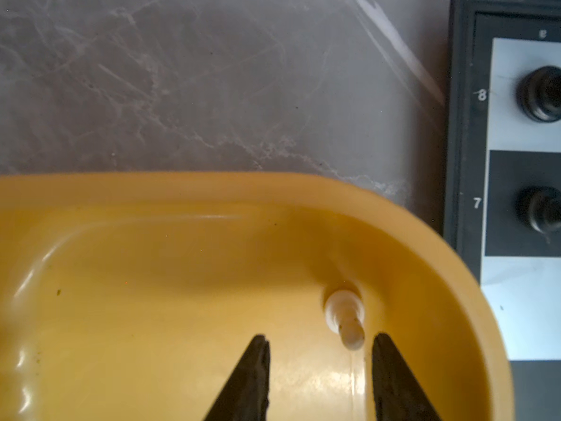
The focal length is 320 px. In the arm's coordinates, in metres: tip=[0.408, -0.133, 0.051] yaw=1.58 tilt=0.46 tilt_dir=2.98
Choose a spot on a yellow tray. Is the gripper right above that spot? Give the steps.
Yellow tray: at (124, 335)
Where the gripper would land: (313, 308)
Offset right in the image ≈ -0.072 m
Offset up in the image ≈ -0.007 m
Image right, in the arm's axes = (cos(yaw), sin(yaw)) = (cos(1.58), sin(1.58)) = (-0.009, 1.000)
Image up, in the arm's axes = (-sin(yaw), cos(yaw)) = (-1.000, -0.009)
Move = offset right × image right + offset up × image up = -0.072 × (-0.009, 1.000) + (-0.007) × (-1.000, -0.009) = (0.008, -0.072) m
Target = tip + move = (0.408, -0.133) + (0.008, -0.072) = (0.416, -0.205) m
Length of the move = √(0.008² + (-0.072)²) = 0.072 m
Lined up (within 0.02 m)? 0.072 ≥ 0.02, so no
